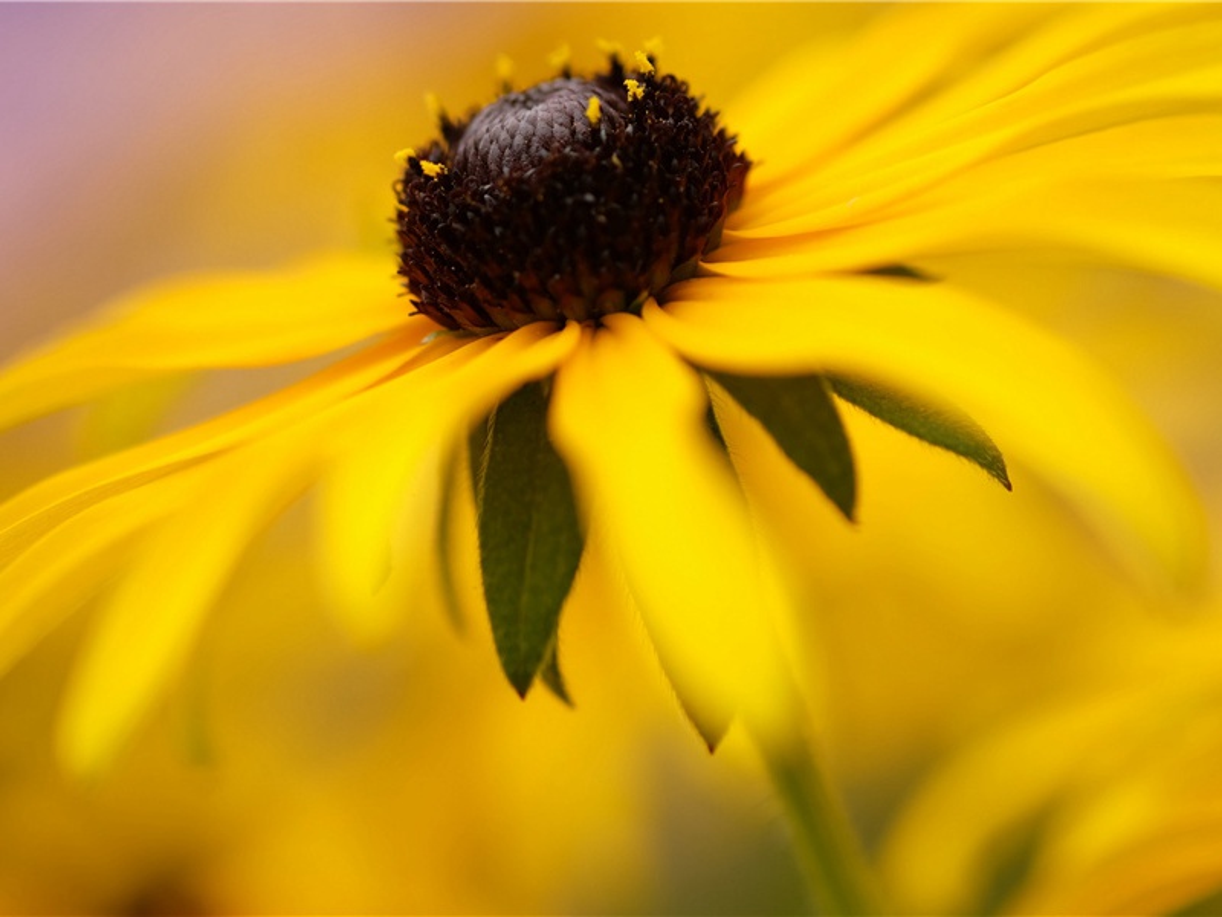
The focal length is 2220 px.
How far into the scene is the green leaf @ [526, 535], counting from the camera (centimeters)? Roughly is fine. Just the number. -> 10
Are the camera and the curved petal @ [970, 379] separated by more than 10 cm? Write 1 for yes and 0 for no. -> 0
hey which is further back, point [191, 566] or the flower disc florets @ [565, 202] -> flower disc florets @ [565, 202]
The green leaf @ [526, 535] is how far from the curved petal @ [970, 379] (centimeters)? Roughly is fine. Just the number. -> 2
